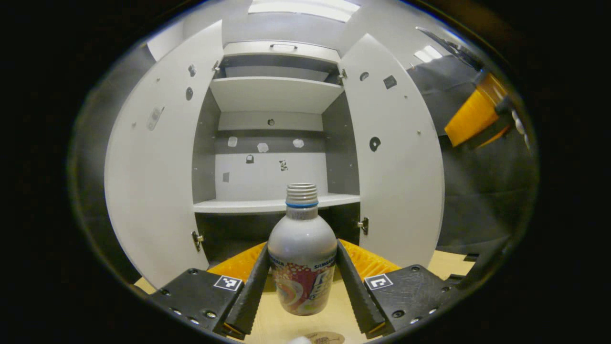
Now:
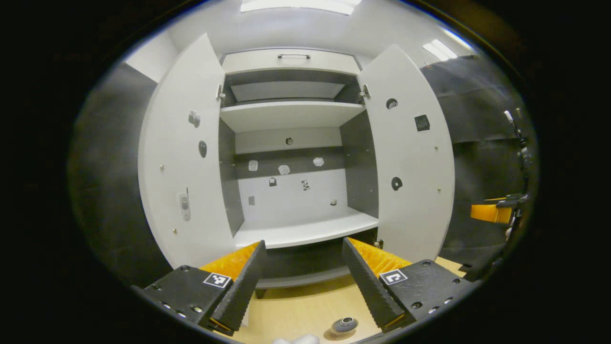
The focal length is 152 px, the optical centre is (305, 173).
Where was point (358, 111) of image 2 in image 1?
[338, 92]
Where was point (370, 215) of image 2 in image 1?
[351, 194]
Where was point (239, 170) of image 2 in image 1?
[218, 146]
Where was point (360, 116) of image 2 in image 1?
[339, 98]
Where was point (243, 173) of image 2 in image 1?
[221, 149]
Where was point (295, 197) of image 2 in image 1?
[272, 177]
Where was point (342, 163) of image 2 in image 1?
[323, 147]
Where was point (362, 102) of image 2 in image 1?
[341, 84]
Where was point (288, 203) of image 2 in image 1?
[263, 182]
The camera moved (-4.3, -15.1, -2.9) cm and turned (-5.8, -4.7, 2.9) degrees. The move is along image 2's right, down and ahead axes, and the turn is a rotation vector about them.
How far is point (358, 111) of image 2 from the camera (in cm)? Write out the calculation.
Same point in image 1: (338, 92)
Lens distortion: too large to triangulate
Estimated depth: about 45.9 cm
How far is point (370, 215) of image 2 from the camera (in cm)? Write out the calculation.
Same point in image 1: (351, 194)
Lens distortion: too large to triangulate
Estimated depth: about 49.0 cm
